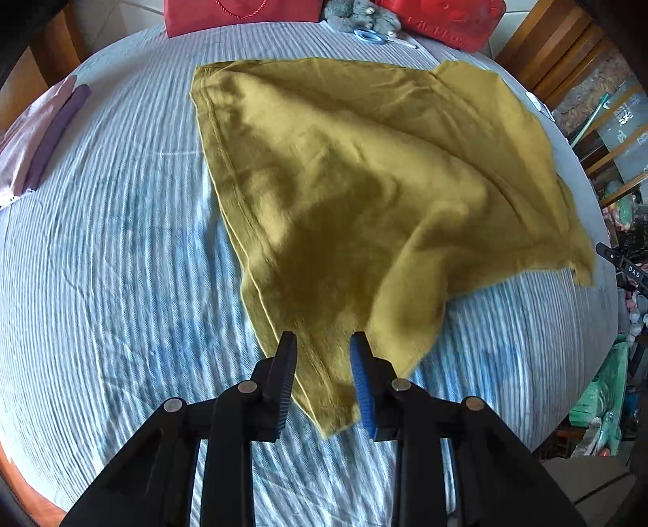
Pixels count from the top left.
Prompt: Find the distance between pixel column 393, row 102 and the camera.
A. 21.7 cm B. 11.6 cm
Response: A.

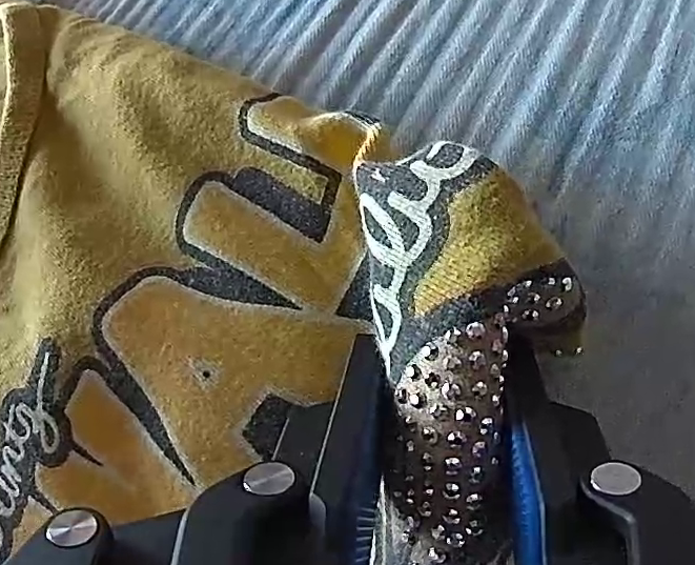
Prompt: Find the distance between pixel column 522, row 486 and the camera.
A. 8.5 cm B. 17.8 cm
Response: A.

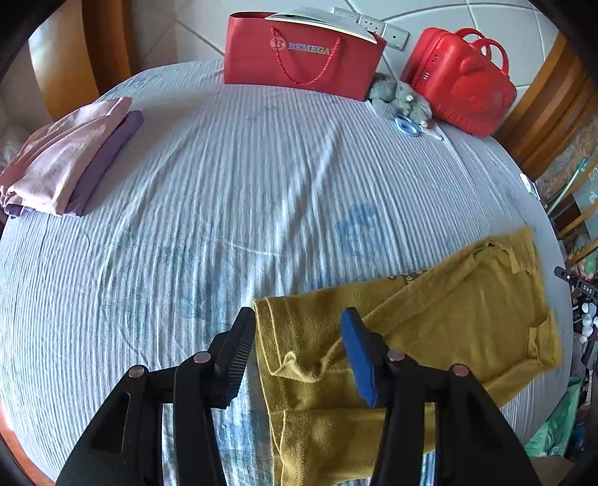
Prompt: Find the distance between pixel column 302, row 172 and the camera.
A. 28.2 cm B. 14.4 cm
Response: A.

